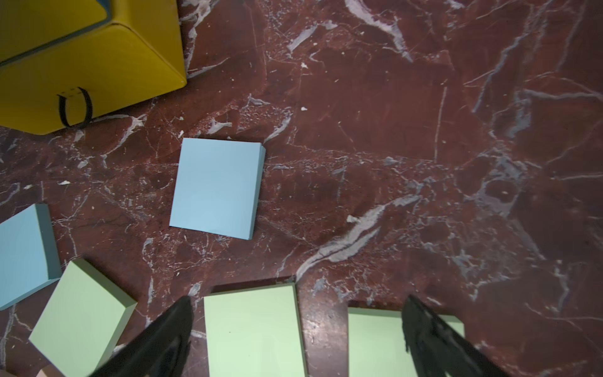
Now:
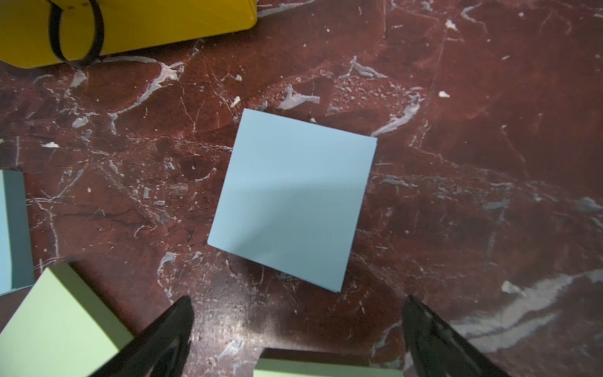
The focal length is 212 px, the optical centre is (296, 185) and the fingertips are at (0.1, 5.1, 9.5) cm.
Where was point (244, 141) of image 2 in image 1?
[186, 159]
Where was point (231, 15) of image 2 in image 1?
[168, 82]
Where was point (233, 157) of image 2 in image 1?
[179, 169]
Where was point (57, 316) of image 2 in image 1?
[80, 291]
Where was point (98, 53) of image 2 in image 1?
[90, 118]
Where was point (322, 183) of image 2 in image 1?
[232, 176]
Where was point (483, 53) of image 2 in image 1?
[324, 80]
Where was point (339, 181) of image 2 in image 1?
[242, 172]
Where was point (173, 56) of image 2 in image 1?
[139, 111]
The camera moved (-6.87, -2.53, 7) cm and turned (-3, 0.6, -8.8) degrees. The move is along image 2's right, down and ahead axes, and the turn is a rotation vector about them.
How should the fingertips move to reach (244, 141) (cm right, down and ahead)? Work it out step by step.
In image 1: (186, 159)
Lens distortion: small
Without the rotation = (186, 159) rotated by (3, -0.6, 8.8) degrees = (188, 131)
Shift in x = 188 - 244 = -56 px
Pixels from centre = 188 - 296 = -108 px
Depth = (focal length * move right - pixels from centre * move ahead) / shift = (212 * (-6.87) - (-108) * 7) / (-56) = (-1456.44 - (-756)) / (-56) = -700.44 / (-56) = 12.5 cm
Right of the camera ≈ -3.1 cm
Down from the camera ≈ -2.4 cm
Offset = (right, down, depth) - fingertips = (-3.1, -2.4, 12.5) - (0.1, 5.1, 9.5) = (-3.2, -7.5, 3.0) cm
Between the fingers? no
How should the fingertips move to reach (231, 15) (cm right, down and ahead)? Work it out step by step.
In image 1: (168, 82)
Lens distortion: small
Without the rotation = (168, 82) rotated by (3, -0.6, 8.8) degrees = (180, 48)
Shift in x = 180 - 231 = -51 px
Pixels from centre = 180 - 296 = -116 px
Depth = (focal length * move right - pixels from centre * move ahead) / shift = (212 * (-6.87) - (-116) * 7) / (-51) = (-1456.44 - (-812)) / (-51) = -644.44 / (-51) = 12.6 cm
Right of the camera ≈ -3.9 cm
Down from the camera ≈ -9.4 cm
Offset = (right, down, depth) - fingertips = (-3.9, -9.4, 12.6) - (0.1, 5.1, 9.5) = (-4.0, -14.5, 3.1) cm
Between the fingers? no
